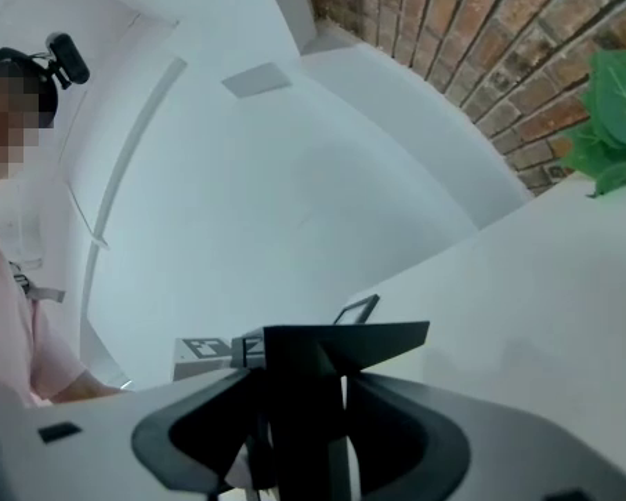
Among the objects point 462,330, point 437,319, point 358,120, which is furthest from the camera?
point 358,120

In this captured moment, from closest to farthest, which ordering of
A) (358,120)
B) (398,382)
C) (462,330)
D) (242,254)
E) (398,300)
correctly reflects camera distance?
(398,382) → (462,330) → (398,300) → (358,120) → (242,254)

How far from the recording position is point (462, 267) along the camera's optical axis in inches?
11.44

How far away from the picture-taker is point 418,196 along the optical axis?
68.0cm

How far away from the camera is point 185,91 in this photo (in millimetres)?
795

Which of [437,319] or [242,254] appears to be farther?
[242,254]

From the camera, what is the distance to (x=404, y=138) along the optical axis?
536 millimetres

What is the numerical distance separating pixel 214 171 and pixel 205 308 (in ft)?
2.113

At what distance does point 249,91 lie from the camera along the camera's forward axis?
2.351 ft

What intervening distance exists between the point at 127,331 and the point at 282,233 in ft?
4.654

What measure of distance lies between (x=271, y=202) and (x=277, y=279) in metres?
0.306

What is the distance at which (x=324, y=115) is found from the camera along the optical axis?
70.5 cm

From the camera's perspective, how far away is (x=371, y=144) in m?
0.678

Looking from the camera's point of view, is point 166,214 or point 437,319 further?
point 166,214

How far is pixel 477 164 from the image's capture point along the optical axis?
1.631 feet

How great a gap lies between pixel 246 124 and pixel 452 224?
0.868 m

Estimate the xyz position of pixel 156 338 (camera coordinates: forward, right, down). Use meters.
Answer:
(1.040, -0.985, 0.553)

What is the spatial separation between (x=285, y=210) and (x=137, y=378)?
185.4cm

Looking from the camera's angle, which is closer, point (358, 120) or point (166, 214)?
point (358, 120)

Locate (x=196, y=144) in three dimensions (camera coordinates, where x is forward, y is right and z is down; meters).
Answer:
(0.819, -0.520, -0.497)

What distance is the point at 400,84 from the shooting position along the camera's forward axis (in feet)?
1.663

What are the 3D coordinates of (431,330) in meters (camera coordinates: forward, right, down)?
(0.245, 0.158, 0.103)

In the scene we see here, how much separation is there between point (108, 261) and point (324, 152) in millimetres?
1537
